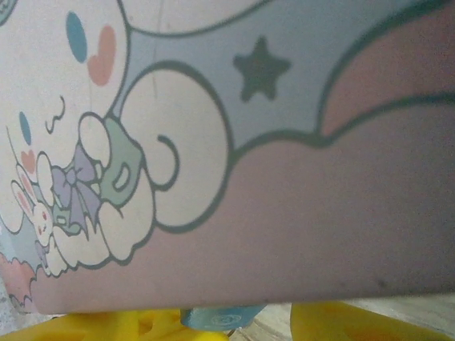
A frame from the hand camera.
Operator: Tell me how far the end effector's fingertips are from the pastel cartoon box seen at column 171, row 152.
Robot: 6.0 centimetres.
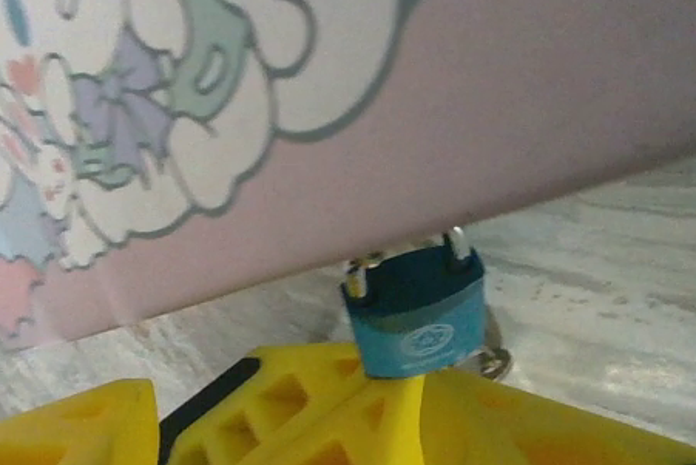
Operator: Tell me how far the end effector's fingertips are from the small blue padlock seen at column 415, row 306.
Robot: 2.7 centimetres.
